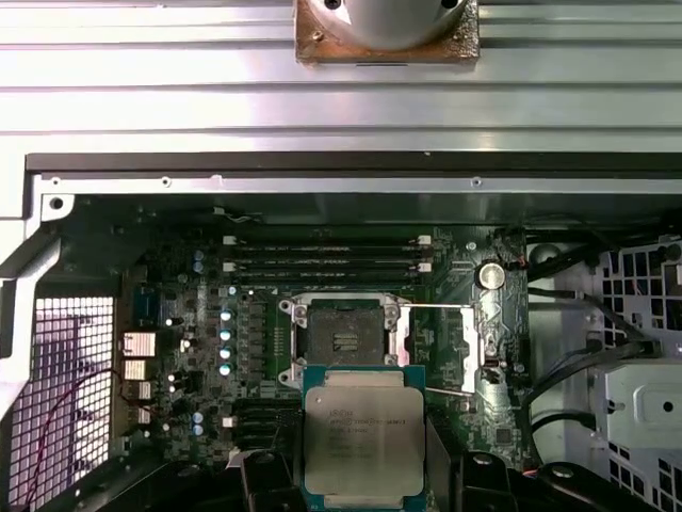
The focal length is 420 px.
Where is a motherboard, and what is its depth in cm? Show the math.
Location: (242, 304)
Opposite edges: (125, 339), (529, 352)
Size in the image = sqrt((529 - 125)^2 + (352 - 339)^2) = 404 px
Real size: about 30.0 cm
Depth = focal length * real size / size in the image = 420 * 30.0 / 404 = 31.2 cm
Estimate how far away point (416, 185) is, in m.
0.18
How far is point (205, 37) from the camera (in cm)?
36.8
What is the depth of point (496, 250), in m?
0.33
